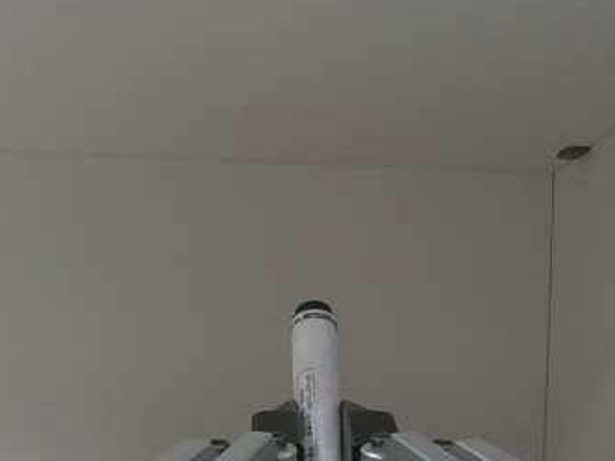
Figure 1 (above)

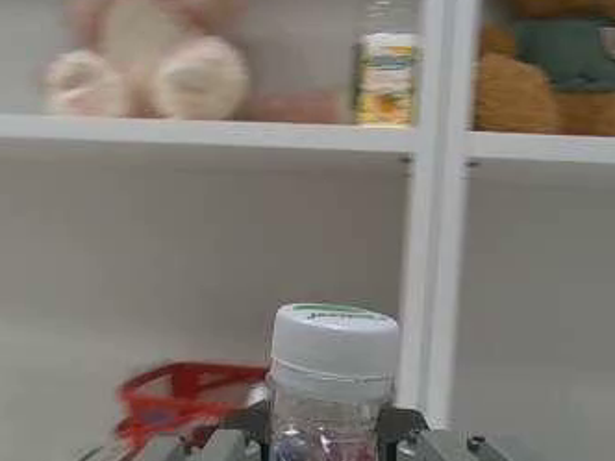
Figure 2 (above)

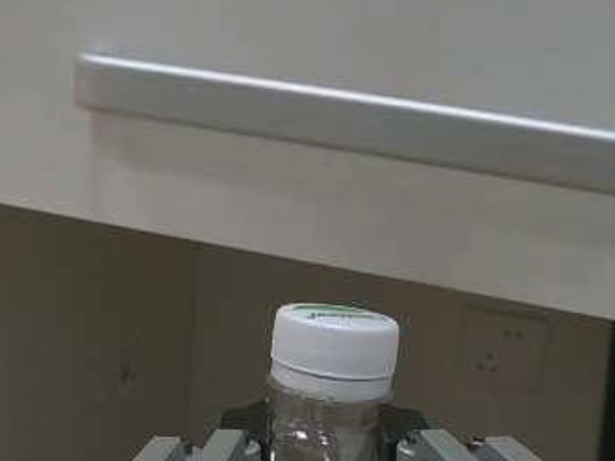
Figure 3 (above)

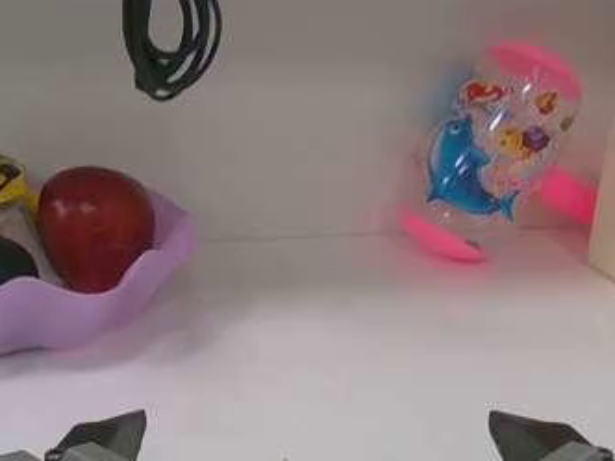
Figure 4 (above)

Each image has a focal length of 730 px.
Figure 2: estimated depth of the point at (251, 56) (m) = 0.792
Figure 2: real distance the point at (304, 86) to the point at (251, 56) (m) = 0.068
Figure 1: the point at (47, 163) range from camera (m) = 0.409
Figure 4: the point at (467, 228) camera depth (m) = 0.555
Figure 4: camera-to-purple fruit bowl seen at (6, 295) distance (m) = 0.345
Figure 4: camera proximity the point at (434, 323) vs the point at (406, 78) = point at (434, 323)
